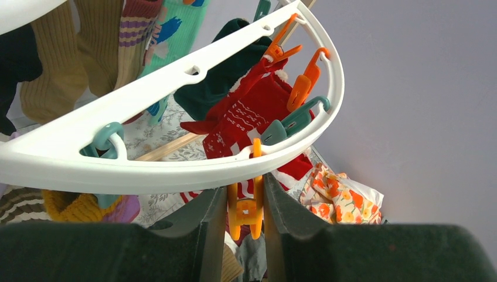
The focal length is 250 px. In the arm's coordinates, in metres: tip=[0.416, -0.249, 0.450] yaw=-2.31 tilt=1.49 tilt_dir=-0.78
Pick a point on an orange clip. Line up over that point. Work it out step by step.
Orange clip: at (306, 80)
Going straight down, the gripper lands at: (246, 175)
Error right in the image ≈ 0.040 m
Error up in the image ≈ 0.080 m
Image right, in the arm's axes = (cos(yaw), sin(yaw)) = (cos(-2.31), sin(-2.31)) = (-0.674, -0.739)
Image up, in the arm's axes = (-sin(yaw), cos(yaw)) = (0.739, -0.674)
Move = error right × image right + error up × image up = 0.040 × (-0.674, -0.739) + 0.080 × (0.739, -0.674) = (0.032, -0.083) m
New position = tip + move = (0.416, -0.249) + (0.032, -0.083) = (0.448, -0.332) m
Distance to move = √(0.032² + (-0.083)²) = 0.089 m
Lined up before moving (within 0.02 m)? 0.089 ≥ 0.02, so no
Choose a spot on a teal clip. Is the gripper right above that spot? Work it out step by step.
Teal clip: at (282, 129)
Going straight down, the gripper lands at: (246, 175)
Error right in the image ≈ 0.020 m
Error up in the image ≈ 0.032 m
Image right, in the arm's axes = (cos(yaw), sin(yaw)) = (cos(-2.31), sin(-2.31)) = (-0.674, -0.739)
Image up, in the arm's axes = (-sin(yaw), cos(yaw)) = (0.739, -0.674)
Move = error right × image right + error up × image up = 0.020 × (-0.674, -0.739) + 0.032 × (0.739, -0.674) = (0.010, -0.036) m
New position = tip + move = (0.416, -0.249) + (0.010, -0.036) = (0.426, -0.285) m
Distance to move = √(0.010² + (-0.036)²) = 0.037 m
Lined up (within 0.02 m)? 0.037 ≥ 0.02, so no
